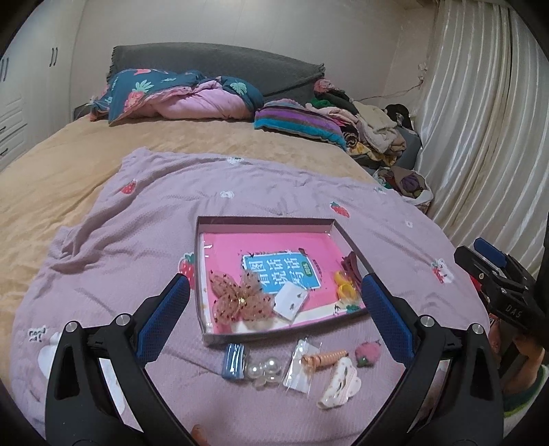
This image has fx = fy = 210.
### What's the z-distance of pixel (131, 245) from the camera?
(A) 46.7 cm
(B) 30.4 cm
B

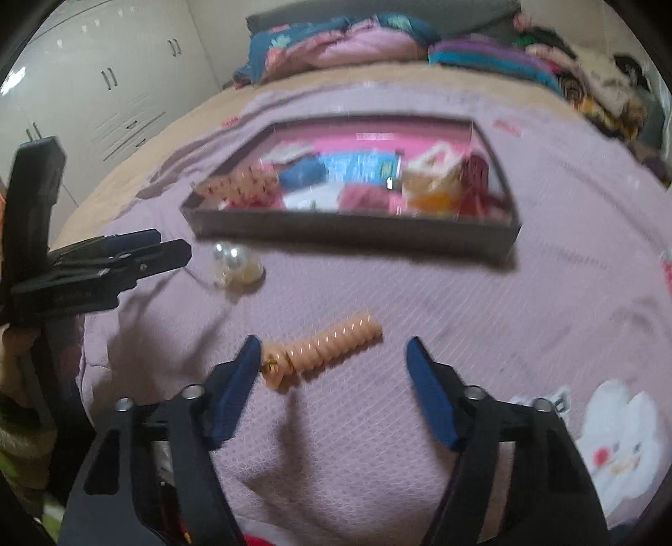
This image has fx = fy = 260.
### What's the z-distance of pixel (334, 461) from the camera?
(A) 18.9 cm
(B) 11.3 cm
B

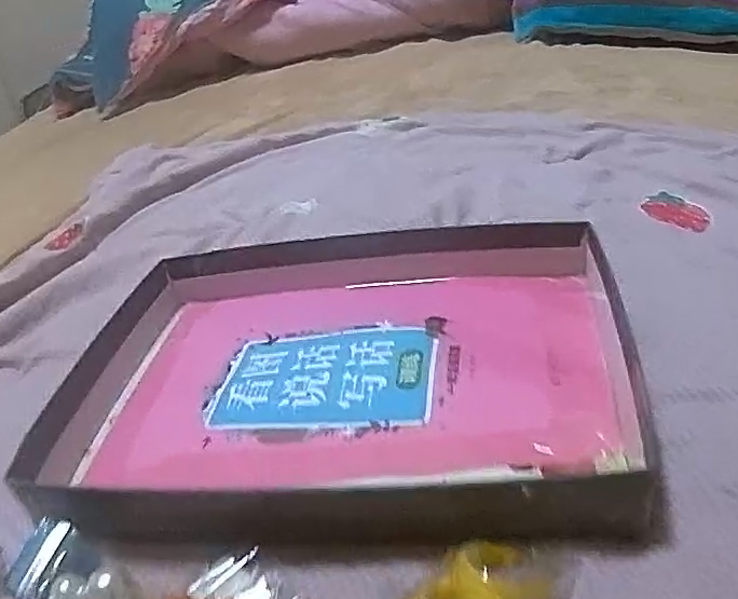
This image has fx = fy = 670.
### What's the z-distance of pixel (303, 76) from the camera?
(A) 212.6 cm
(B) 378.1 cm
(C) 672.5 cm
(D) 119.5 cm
D

